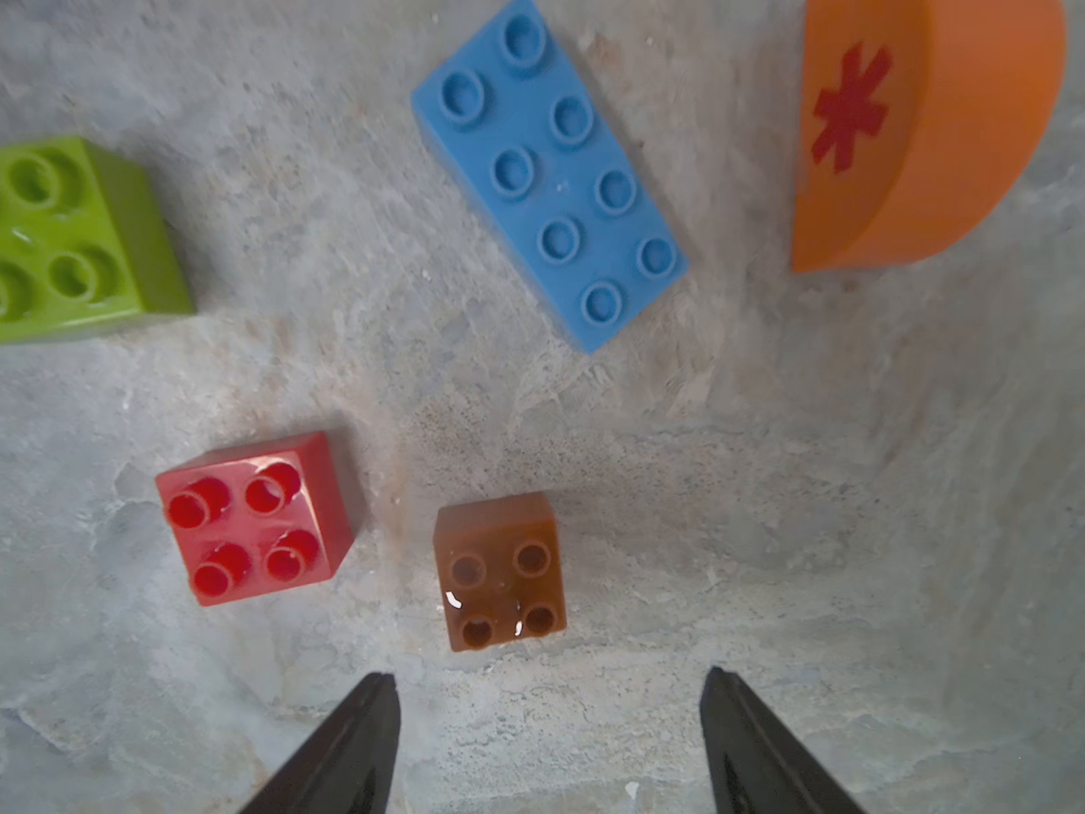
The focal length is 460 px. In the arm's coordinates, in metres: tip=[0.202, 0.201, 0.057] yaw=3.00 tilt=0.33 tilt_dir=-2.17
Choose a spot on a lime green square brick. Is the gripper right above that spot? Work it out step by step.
Lime green square brick: at (45, 227)
Going straight down, the gripper lands at: (537, 625)
Error right in the picture ≈ -0.100 m
Error up in the picture ≈ 0.088 m
Picture right, in the arm's axes = (cos(yaw), sin(yaw)) = (cos(3.00), sin(3.00)) = (-0.990, 0.141)
Picture up, in the arm's axes = (-sin(yaw), cos(yaw)) = (-0.141, -0.990)
Move = error right × picture right + error up × picture up = -0.100 × (-0.990, 0.141) + 0.088 × (-0.141, -0.990) = (0.087, -0.101) m
New position = tip + move = (0.202, 0.201) + (0.087, -0.101) = (0.289, 0.100) m
Distance to move = √(0.087² + (-0.101)²) = 0.133 m
Lined up (within 0.02 m)? 0.133 ≥ 0.02, so no
